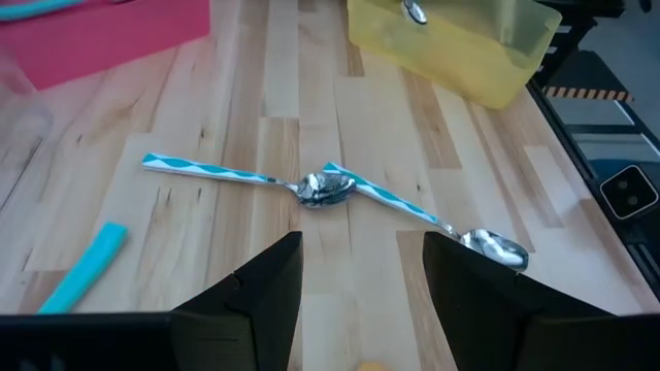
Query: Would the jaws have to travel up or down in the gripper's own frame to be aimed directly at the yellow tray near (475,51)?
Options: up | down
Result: up
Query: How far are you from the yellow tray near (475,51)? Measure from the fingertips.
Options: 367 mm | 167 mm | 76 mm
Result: 367 mm
